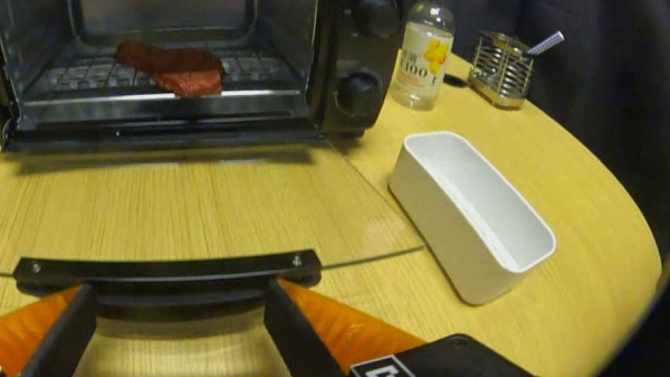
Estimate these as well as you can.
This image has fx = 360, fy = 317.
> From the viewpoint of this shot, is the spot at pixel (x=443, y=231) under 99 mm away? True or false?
false
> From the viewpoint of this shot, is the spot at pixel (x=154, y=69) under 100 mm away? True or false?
false
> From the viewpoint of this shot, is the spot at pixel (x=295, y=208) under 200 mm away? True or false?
false
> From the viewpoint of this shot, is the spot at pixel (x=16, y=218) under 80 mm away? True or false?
false
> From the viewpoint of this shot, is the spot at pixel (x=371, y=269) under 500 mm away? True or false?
true
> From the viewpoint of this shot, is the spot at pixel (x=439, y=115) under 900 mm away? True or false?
true
